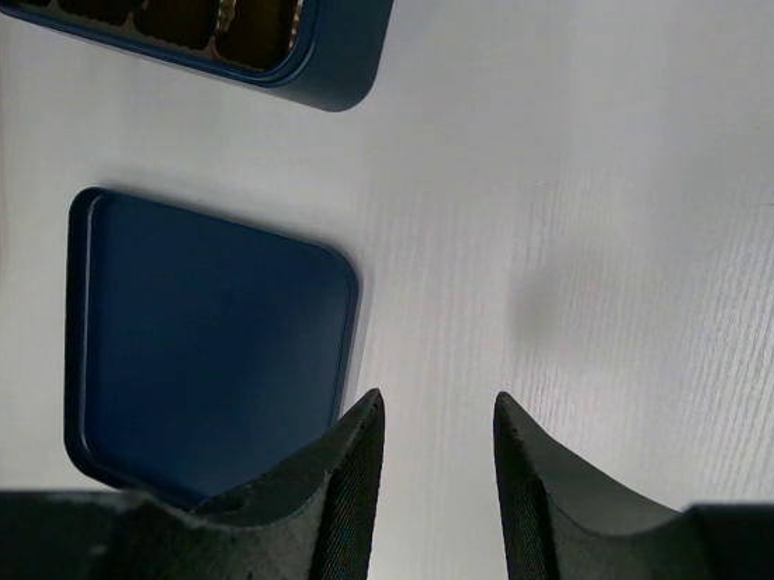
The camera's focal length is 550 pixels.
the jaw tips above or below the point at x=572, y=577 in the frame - Above
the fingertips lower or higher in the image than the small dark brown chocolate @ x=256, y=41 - Lower
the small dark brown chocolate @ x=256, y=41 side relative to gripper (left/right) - Left
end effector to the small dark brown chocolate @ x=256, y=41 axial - 17.3 centimetres
